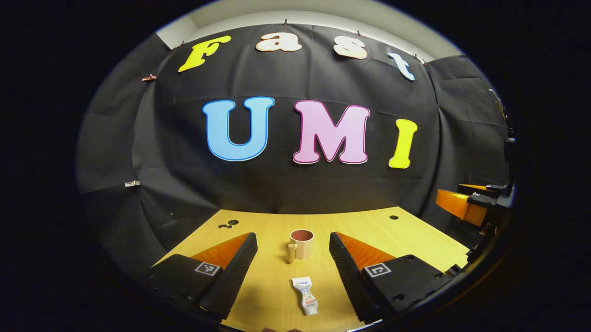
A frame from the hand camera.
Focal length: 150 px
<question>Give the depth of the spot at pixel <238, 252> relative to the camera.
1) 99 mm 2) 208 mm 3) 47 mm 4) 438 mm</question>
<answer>1) 99 mm</answer>
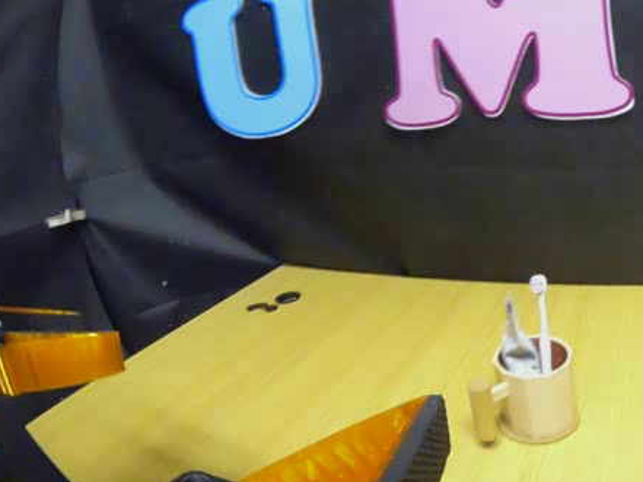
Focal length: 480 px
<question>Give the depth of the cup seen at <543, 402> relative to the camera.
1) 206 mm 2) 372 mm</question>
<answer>2) 372 mm</answer>
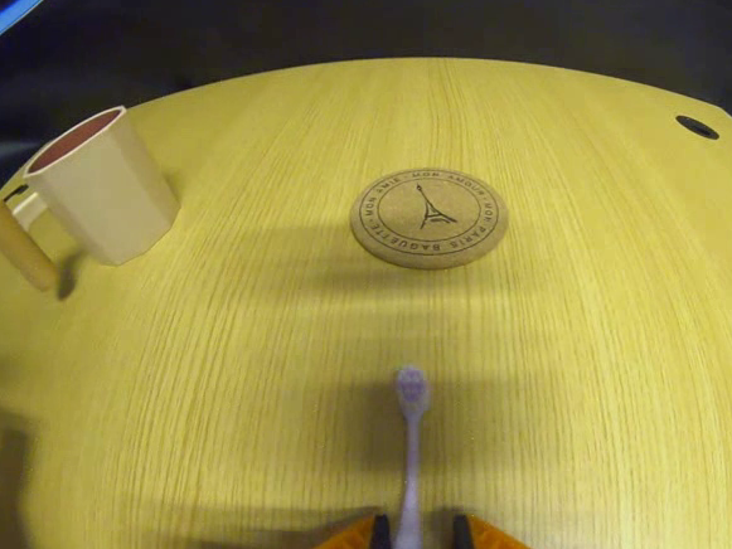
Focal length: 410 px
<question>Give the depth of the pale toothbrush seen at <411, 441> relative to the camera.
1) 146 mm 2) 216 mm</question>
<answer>1) 146 mm</answer>
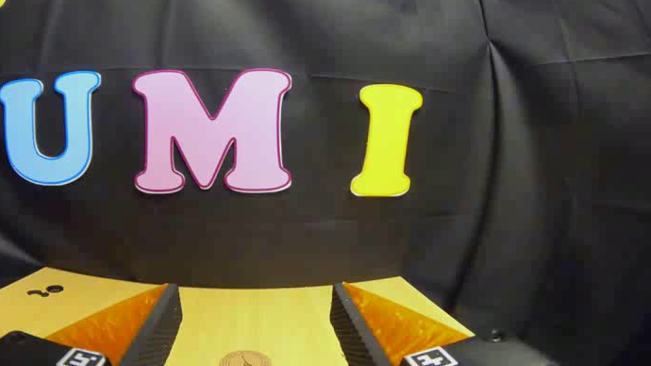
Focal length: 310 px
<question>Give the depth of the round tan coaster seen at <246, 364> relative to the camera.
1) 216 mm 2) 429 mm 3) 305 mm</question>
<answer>2) 429 mm</answer>
